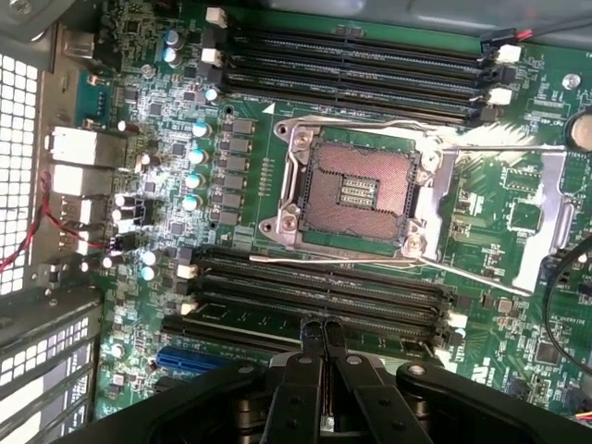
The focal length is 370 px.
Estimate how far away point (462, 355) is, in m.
0.209
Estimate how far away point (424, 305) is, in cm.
20.2
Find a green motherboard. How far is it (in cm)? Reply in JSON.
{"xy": [518, 209], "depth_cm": 19.6}
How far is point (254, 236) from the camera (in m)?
0.211
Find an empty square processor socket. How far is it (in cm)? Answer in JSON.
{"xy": [355, 189], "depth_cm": 20.2}
